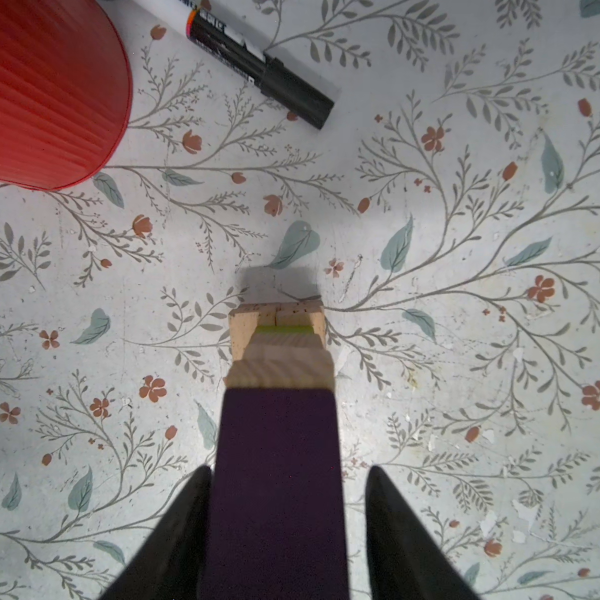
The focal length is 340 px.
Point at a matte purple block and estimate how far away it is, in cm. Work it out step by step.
Pixel: (279, 523)
Endpoints: (211, 494), (342, 494)
Apparent size = 342 − 211 = 131 px
Real size ≈ 2.7 cm
Distance from the camera = focal length × real size / apparent size = 340 × 2.7 / 131 = 7.0 cm
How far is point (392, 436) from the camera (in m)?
0.22
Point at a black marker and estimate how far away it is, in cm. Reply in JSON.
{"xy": [265, 71], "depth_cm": 17.2}
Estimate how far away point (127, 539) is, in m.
0.23
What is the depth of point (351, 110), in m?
0.19
